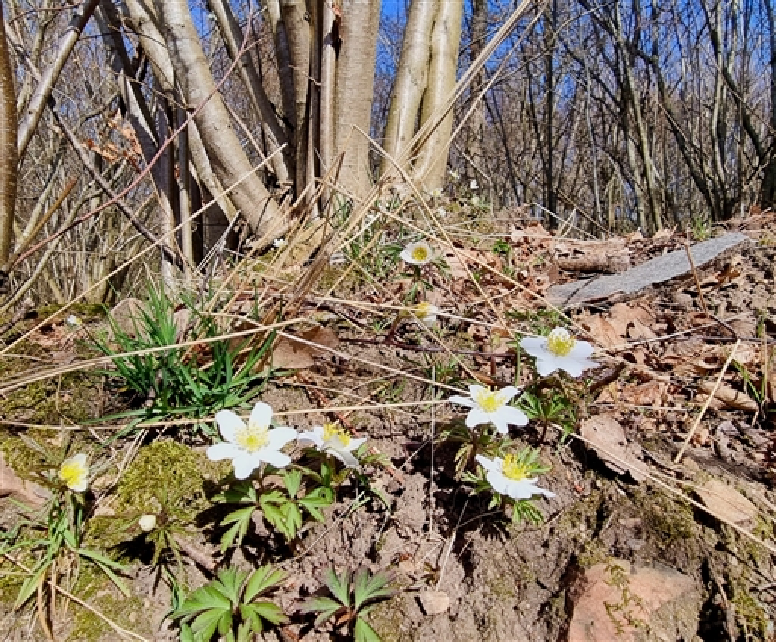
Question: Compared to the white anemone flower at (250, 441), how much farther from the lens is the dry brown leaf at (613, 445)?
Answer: approximately 1.8 in

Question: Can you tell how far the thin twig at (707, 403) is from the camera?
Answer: approximately 13.8 in

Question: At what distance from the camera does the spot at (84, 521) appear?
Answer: approximately 12.7 in

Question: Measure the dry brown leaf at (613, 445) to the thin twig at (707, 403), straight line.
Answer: approximately 2.1 in

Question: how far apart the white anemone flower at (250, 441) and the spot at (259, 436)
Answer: approximately 0.2 in

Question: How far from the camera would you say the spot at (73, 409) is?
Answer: approximately 15.0 in

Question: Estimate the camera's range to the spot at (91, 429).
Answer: approximately 14.4 in

